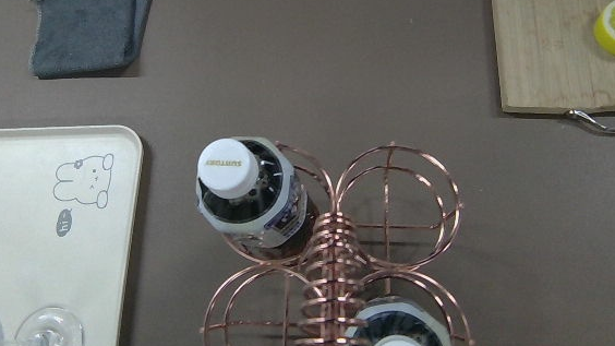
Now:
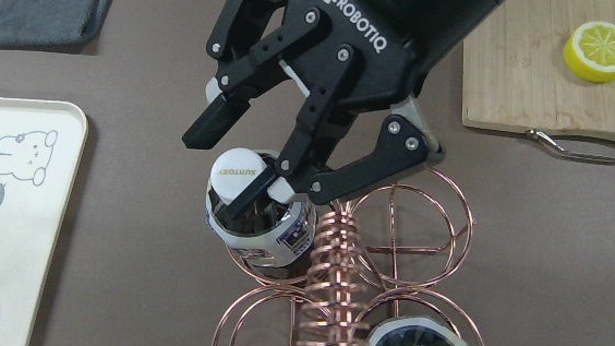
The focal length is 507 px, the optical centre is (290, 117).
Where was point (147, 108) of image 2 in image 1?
[196, 123]
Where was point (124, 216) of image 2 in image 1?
[189, 229]
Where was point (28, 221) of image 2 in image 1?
[98, 242]
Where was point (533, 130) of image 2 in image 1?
[572, 110]
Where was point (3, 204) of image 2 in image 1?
[72, 229]
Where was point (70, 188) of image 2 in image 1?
[134, 207]
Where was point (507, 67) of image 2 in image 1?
[540, 50]
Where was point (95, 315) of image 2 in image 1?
[174, 326]
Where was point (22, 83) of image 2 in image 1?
[72, 110]
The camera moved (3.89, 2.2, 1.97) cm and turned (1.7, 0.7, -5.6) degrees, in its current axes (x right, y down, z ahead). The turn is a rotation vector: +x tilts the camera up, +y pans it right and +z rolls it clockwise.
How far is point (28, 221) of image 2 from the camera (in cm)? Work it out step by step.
In image 1: (98, 242)
Lens distortion: small
Without the rotation = (98, 242) rotated by (-1.7, -0.7, 5.6) degrees = (77, 239)
Shift in x = 77 - 28 = 49 px
Pixels from centre = 77 - 290 = -213 px
Depth = (focal length × move right - pixels from centre × move ahead) / shift = (507 × 3.89 - (-213) × 1.97) / 49 = (1972.23 - (-419.61)) / 49 = 2391.84 / 49 = 48.8 cm
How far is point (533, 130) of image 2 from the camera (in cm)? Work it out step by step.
In image 1: (572, 110)
Lens distortion: small
Without the rotation = (572, 110) rotated by (-1.7, -0.7, 5.6) degrees = (563, 152)
Shift in x = 563 - 533 = 30 px
Pixels from centre = 563 - 290 = 273 px
Depth = (focal length × move right - pixels from centre × move ahead) / shift = (507 × 3.89 - 273 × 1.97) / 30 = (1972.23 - 537.81) / 30 = 1434.42 / 30 = 47.8 cm
